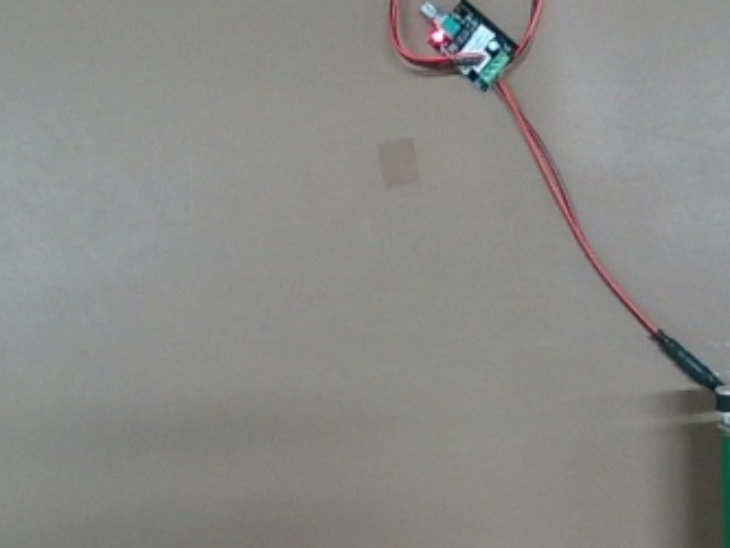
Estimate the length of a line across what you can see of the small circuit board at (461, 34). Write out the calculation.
Physical span ≈ 6.5 cm
Edge pixels: (427, 5), (503, 71)
Span in pixels = √((503 − 427)² + (71 − 5)²) = 101 px
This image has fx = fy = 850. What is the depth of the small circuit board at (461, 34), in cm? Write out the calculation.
Distance from the camera = focal length × physical span ÷ span in pixels = 850 × 6.5 ÷ 101 = 54.7 cm
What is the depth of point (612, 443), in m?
0.56
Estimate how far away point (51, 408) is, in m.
0.59
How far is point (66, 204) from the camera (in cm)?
57.3
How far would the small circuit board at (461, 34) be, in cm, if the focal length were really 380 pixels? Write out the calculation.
Distance from the camera = focal length × physical span ÷ span in pixels = 380 × 6.5 ÷ 101 = 24.5 cm
